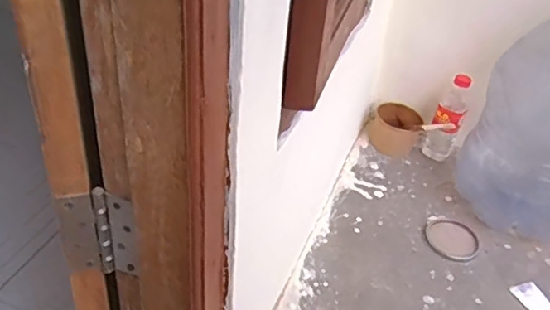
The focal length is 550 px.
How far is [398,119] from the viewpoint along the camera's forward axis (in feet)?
3.79

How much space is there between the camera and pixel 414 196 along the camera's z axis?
1034 millimetres

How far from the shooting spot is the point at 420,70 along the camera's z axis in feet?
3.82

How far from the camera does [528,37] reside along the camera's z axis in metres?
0.86

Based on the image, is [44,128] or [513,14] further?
[513,14]

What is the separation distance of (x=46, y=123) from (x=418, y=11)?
32.82 inches

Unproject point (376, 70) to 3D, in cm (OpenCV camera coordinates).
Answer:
(21.5, -18.0, 115.7)

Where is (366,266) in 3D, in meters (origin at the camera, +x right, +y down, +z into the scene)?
(0.148, 0.180, 0.886)

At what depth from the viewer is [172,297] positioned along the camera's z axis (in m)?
0.54

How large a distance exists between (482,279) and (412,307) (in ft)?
0.47

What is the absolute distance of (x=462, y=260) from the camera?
92.3 cm

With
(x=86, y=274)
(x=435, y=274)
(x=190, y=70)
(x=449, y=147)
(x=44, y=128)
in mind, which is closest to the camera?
(x=190, y=70)

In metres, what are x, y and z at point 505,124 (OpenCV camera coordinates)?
(0.375, -0.049, 0.890)

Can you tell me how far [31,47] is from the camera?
0.42 metres

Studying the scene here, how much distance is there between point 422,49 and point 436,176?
26.6 cm

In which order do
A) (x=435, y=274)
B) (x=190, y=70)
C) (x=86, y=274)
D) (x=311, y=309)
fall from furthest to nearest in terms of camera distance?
(x=435, y=274), (x=311, y=309), (x=86, y=274), (x=190, y=70)

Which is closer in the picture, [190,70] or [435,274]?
[190,70]

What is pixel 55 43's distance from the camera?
419mm

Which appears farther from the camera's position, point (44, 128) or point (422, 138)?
point (422, 138)

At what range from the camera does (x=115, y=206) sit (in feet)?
1.68

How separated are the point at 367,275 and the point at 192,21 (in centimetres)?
61.0

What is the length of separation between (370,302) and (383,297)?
0.02 metres

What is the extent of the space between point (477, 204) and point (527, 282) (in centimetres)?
16.5
